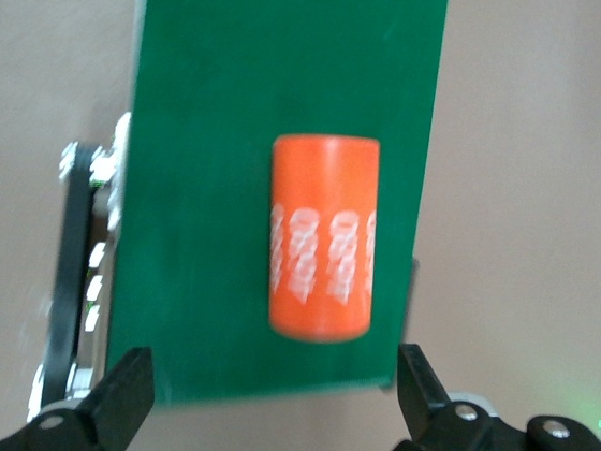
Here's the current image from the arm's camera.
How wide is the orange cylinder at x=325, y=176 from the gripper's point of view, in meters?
0.047
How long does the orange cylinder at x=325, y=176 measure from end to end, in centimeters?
8.8
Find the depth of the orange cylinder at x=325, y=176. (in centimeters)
17.4
